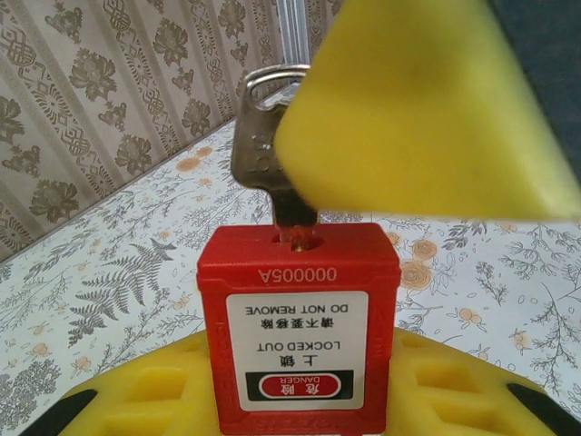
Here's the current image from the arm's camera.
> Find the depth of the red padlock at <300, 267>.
2.6 in
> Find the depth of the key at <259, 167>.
2.6 in
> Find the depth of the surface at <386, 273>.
2.6 in
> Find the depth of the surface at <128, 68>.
21.5 in
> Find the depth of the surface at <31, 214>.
20.2 in
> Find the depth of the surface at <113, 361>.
13.8 in
